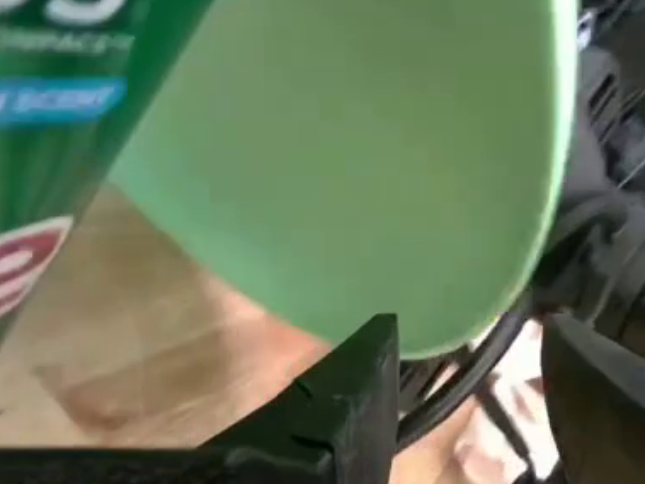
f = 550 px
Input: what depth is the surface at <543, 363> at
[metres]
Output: I'd estimate 0.091 metres.
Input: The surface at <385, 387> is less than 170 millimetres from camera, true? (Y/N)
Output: Y
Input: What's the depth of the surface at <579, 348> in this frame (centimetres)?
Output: It's roughly 7.9 centimetres from the lens.
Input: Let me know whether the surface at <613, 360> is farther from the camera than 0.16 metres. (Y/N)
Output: N
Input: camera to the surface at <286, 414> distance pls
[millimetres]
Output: The surface at <286, 414> sits about 67 millimetres away.
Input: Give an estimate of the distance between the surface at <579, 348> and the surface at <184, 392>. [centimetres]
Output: The distance is about 18.4 centimetres.
